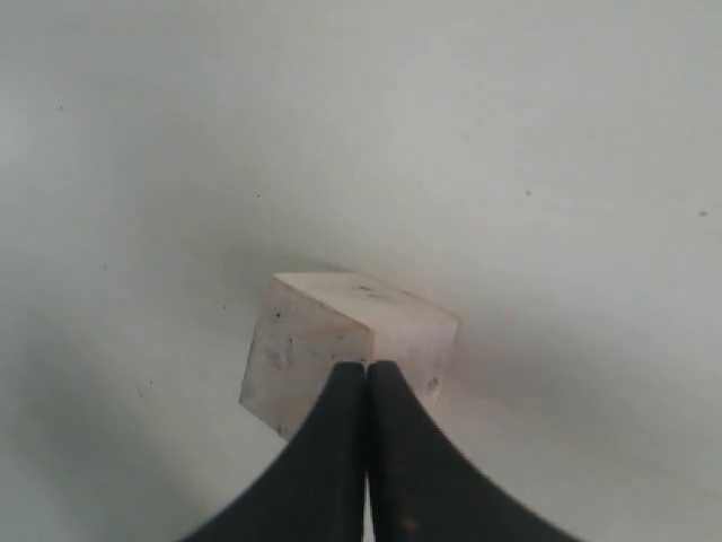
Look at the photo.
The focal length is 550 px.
The range from the camera to the spot at pixel (487, 216) is 15.3 cm.
Along the camera's viewing axis, the spot at pixel (160, 277) is 26.5 cm out.
Looking through the camera, the smallest cube at pixel (351, 332) is about 12.9 cm away.
As far as I can tell, the spot at pixel (301, 464) is 7.8 cm from the camera.
As the crow flies, the spot at pixel (176, 382) to the smallest cube at pixel (351, 332) is 15.1 cm.
From the viewpoint of this photo, the spot at pixel (336, 177) is 19.2 cm away.
As the crow flies, the spot at pixel (424, 421) to the spot at pixel (336, 177) is 11.6 cm.
The estimated depth of the spot at pixel (481, 143) from the camera is 15.6 cm.
